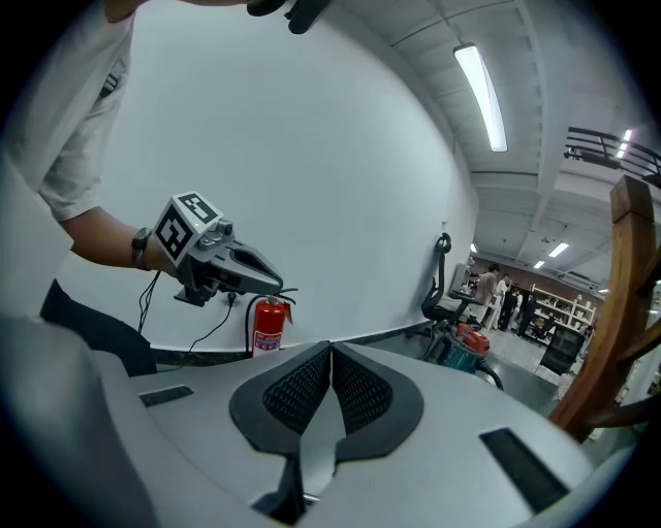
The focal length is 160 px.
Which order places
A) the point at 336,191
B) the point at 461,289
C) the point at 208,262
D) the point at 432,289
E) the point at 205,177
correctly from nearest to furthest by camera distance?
the point at 208,262
the point at 205,177
the point at 336,191
the point at 432,289
the point at 461,289

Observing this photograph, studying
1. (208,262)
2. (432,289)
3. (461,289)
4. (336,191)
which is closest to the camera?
(208,262)

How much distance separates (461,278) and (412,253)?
1.699 meters

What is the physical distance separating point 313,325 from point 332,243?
48.3 cm

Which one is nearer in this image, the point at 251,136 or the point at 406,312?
the point at 251,136

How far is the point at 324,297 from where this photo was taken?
2.844 ft

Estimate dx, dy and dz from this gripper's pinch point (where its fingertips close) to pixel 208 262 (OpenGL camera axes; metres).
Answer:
(-0.153, 0.057, -0.065)

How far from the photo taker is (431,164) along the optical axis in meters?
1.149

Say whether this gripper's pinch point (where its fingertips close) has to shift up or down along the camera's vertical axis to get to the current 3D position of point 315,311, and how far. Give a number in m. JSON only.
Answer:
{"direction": "down", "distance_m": 0.211}

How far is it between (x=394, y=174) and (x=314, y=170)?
0.592m

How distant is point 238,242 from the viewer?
0.802 feet

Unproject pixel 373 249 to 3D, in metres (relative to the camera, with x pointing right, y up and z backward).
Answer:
(0.268, 0.106, -0.978)

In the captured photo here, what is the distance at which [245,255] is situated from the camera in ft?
0.799

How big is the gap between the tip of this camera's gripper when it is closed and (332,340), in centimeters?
100.3

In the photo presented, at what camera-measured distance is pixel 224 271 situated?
0.186 m

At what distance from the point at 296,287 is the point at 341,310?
36.5 cm

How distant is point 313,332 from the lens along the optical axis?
0.893 meters

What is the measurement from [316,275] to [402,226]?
0.755m

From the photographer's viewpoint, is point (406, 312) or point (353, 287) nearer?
point (353, 287)

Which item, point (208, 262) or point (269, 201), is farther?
point (269, 201)

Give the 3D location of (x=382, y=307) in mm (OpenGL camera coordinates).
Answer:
(417, -347, -1218)

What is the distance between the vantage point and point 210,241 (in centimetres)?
18.2

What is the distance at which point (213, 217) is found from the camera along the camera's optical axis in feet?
0.640

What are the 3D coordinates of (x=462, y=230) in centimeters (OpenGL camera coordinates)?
(207.3, 55.8, -202.3)

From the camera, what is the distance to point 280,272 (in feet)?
2.267

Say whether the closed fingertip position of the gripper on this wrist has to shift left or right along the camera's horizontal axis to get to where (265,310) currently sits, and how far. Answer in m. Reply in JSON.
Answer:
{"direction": "left", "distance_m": 0.253}

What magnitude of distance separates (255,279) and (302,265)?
540 mm
